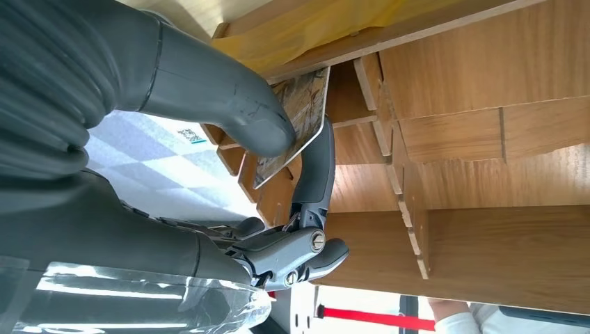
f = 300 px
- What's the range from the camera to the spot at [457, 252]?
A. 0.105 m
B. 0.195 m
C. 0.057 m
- B
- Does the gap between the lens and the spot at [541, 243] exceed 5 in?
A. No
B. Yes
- B
